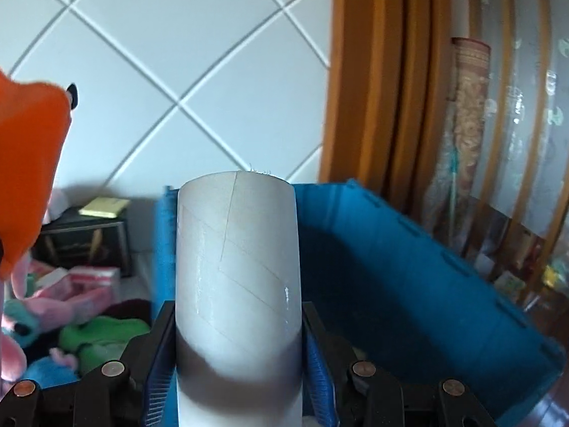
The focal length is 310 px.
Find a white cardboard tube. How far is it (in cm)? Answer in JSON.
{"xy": [238, 280], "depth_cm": 9.5}
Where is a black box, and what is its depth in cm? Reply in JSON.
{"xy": [107, 241], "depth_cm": 96.2}
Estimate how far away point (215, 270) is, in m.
0.10
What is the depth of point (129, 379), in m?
0.07
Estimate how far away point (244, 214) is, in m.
0.10
